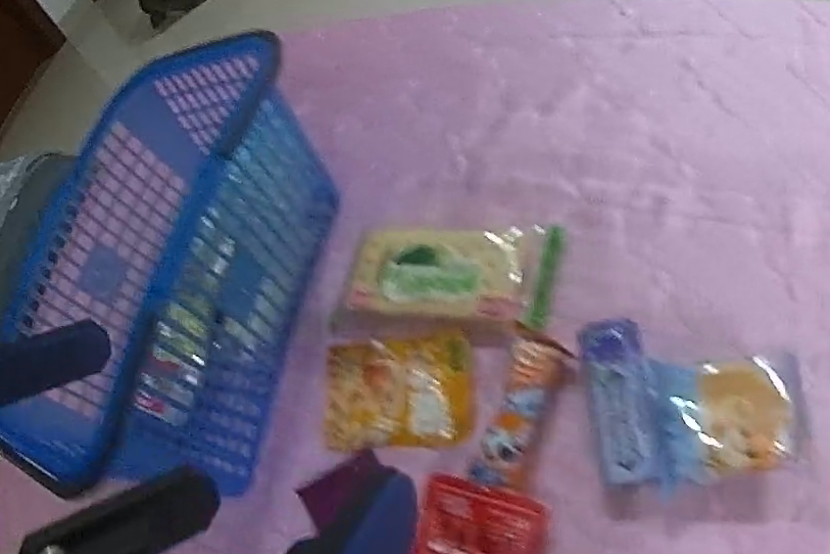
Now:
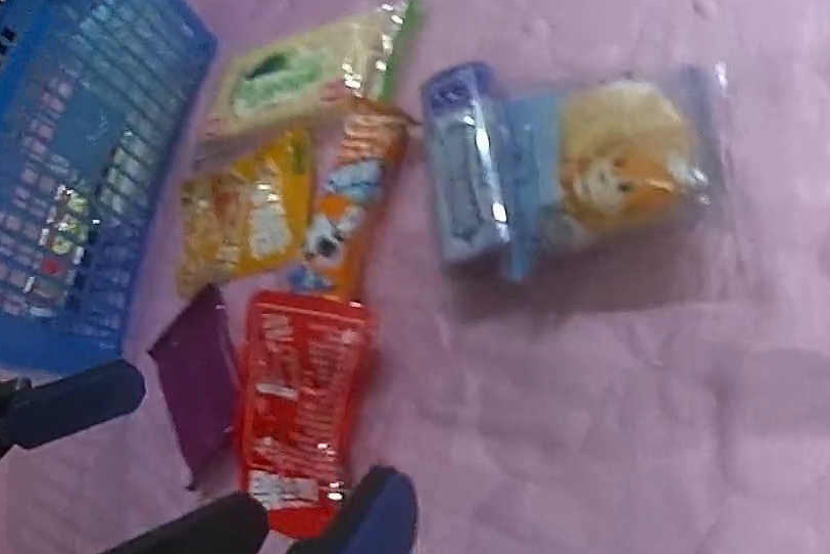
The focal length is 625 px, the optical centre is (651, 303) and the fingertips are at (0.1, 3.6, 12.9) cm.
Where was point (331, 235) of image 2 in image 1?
[510, 444]
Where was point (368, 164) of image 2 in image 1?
[538, 389]
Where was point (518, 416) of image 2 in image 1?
out of view
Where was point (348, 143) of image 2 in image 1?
[520, 369]
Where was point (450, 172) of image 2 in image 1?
[611, 412]
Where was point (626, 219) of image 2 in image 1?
[744, 470]
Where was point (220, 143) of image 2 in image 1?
[367, 316]
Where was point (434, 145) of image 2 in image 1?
[595, 385]
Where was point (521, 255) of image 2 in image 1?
[669, 486]
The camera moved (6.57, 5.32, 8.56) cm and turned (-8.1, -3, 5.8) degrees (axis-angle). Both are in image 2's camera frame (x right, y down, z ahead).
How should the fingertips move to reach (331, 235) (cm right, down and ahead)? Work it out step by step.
In image 1: (510, 444)
Lens distortion: too large to triangulate
Depth by eye ≈ 19.9 cm
Right of the camera ≈ -11.3 cm
Down from the camera ≈ -2.4 cm
From the fingertips = (right, down, depth) - fingertips = (-11.3, -2.4, 19.9) - (0.1, 3.6, 12.9) = (-11.4, -6.0, 7.0) cm
If I closed now, would that point be between the fingertips? no
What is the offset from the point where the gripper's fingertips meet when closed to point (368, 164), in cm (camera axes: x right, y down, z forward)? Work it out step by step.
In image 1: (538, 389)
Lens distortion: too large to triangulate
Depth by eye ≈ 20.3 cm
Right of the camera ≈ -10.1 cm
Down from the camera ≈ -5.0 cm
From the fingertips = (right, down, depth) - fingertips = (-10.1, -5.0, 20.3) - (0.1, 3.6, 12.9) = (-10.2, -8.6, 7.4) cm
If I closed now, would that point be between the fingertips? no
